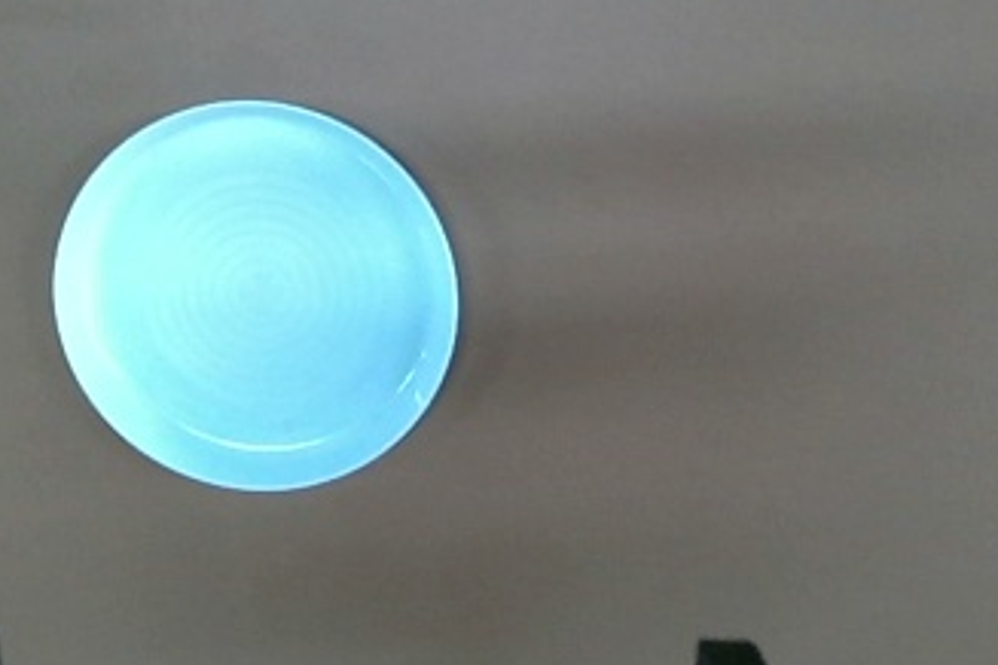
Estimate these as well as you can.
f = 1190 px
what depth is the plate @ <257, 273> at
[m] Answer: Estimated at 0.55 metres.
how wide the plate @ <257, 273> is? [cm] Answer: About 19 centimetres.
